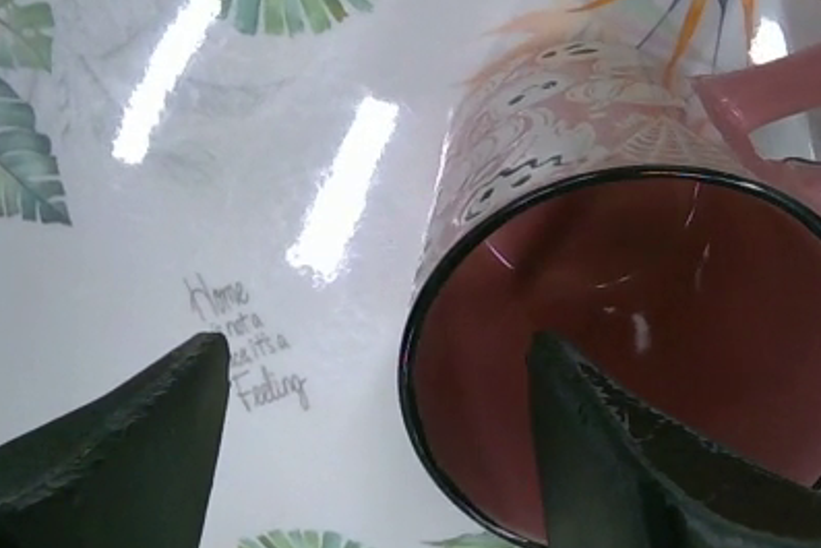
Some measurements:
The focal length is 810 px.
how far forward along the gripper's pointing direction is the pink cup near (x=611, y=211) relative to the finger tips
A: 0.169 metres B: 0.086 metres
B: 0.086 metres
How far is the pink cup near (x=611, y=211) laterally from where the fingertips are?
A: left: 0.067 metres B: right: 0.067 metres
B: right: 0.067 metres
